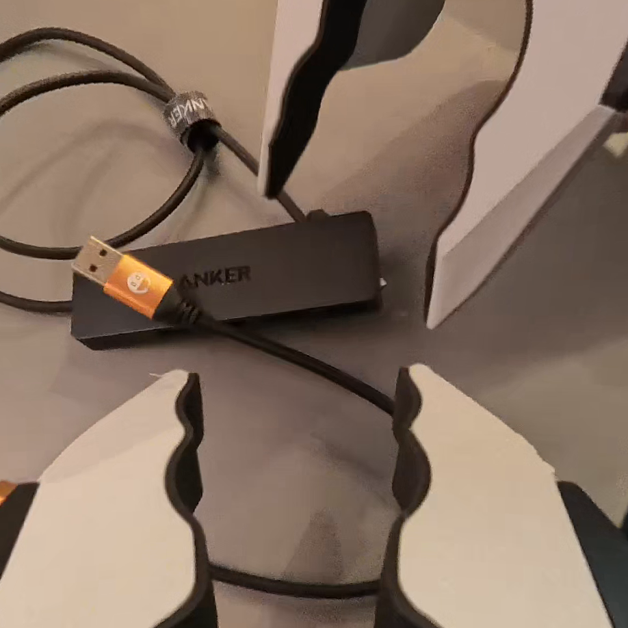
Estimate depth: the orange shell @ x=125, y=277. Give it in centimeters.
Its depth is about 17.7 centimeters.
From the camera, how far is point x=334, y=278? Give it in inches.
7.1 inches, roughly.
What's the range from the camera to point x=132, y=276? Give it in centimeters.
I'd estimate 17.8 centimeters.
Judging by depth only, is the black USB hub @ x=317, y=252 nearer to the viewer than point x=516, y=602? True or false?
False.
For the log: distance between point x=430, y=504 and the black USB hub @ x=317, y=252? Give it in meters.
Just about 0.115 meters.
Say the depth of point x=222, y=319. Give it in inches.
Depth: 7.2 inches.
